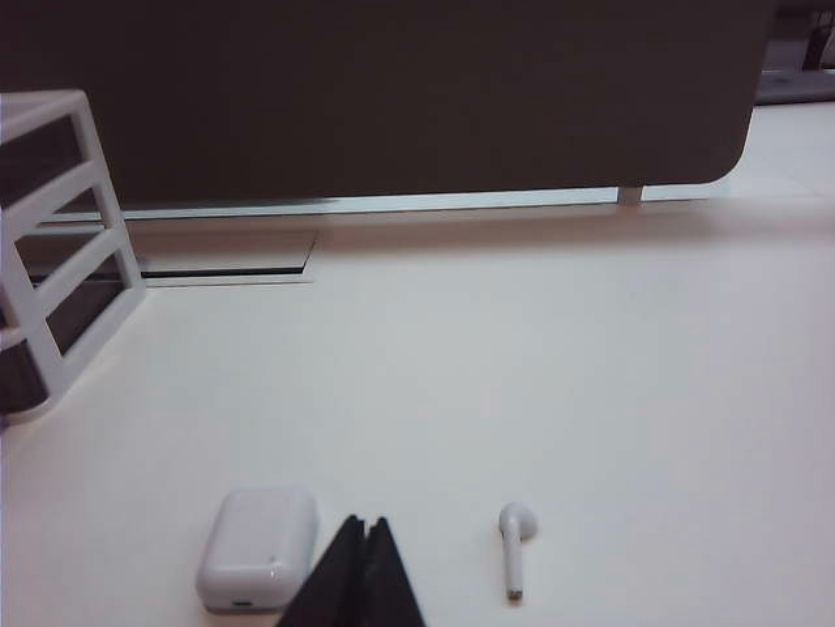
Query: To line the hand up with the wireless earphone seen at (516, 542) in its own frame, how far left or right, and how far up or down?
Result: In the gripper's own frame, pointing the fingers straight at the wireless earphone seen at (516, 542) calls for a shift of 4.7 cm to the right and 14.1 cm down.
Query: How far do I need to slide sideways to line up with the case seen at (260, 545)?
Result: The sideways correction needed to align the end effector with the case seen at (260, 545) is 6.1 cm to the left.
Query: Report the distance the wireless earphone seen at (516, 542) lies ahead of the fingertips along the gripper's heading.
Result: For the fingertips to be even with the wireless earphone seen at (516, 542), the arm must advance 10.9 cm.
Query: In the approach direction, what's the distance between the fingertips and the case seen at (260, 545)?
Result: Along the tool axis, the case seen at (260, 545) sits beyond the tool tip by 9.6 cm.
